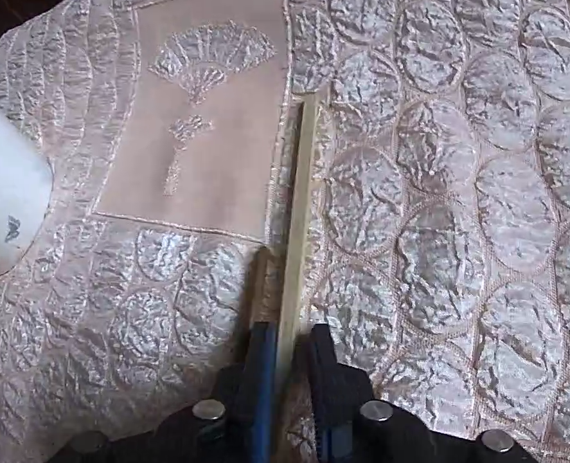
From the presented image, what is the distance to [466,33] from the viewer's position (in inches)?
5.47

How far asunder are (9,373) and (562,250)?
10.19 inches

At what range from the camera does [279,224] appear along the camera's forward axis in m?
0.15

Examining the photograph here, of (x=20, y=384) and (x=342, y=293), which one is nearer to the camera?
(x=342, y=293)

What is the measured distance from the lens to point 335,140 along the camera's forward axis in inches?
6.12

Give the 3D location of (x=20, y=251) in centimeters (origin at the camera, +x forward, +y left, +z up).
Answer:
(20.4, 16.3, -1.3)

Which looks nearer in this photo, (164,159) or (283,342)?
(283,342)

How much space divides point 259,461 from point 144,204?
0.441 feet

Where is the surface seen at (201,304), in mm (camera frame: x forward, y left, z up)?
(145, 31, -28)

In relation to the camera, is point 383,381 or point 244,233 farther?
point 244,233

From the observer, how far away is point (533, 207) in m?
0.12

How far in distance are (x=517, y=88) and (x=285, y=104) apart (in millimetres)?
100

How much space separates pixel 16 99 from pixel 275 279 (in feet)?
0.91

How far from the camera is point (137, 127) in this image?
0.653ft

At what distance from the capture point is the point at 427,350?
0.367ft

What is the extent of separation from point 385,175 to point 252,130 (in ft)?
0.21

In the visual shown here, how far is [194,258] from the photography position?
15.5cm

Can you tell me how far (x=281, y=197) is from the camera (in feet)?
0.50

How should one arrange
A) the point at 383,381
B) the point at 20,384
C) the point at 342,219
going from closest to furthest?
the point at 383,381
the point at 342,219
the point at 20,384

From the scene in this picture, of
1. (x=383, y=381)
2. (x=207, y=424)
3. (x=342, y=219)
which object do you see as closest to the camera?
(x=207, y=424)

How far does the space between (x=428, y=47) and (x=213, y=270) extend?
0.13m

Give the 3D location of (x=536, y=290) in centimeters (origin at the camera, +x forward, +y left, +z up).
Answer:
(10.6, -8.0, -1.9)

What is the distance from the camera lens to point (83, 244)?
0.597 ft
